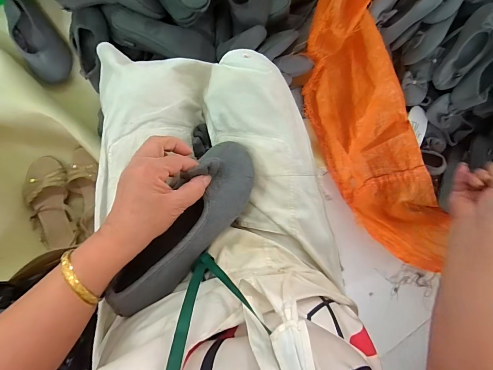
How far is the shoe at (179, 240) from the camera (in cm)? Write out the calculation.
Opposite edges: (246, 148), (109, 305)
Actual size across the line of sight ≈ 25.6 cm
Size in pixels = √((246 - 109)² + (305 - 148)²) = 208 px
Focal length ≈ 290 px
Distance from the camera = focal length · actual size / size in pixels = 290 · 25.6 / 208 = 35.7 cm
